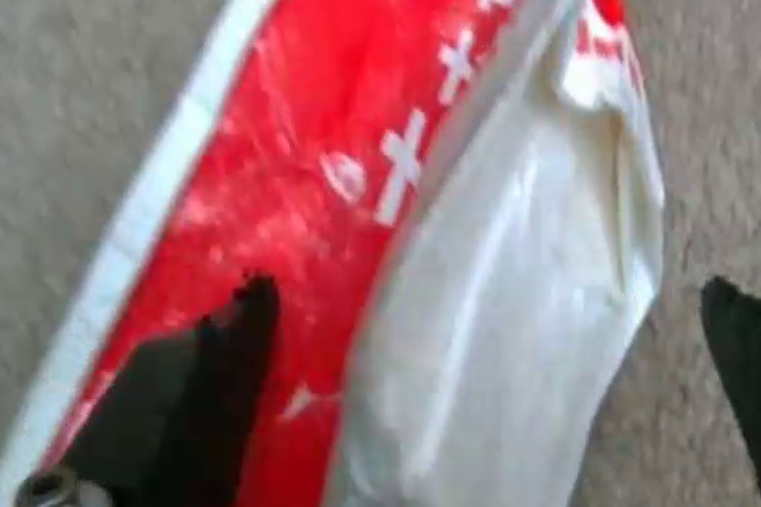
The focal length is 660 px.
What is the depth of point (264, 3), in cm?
13.3
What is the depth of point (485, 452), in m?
0.117
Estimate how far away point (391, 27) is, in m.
0.139
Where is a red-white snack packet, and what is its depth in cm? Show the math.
Position in the image: (353, 56)
Edges: (121, 204), (587, 431)
Size in pixels = sqrt((587 - 121)^2 + (431 - 204)^2) = 518 px
Physical size ≈ 9.6 cm
Depth = focal length * physical size / size in pixels = 660 * 9.6 / 518 = 12.2 cm
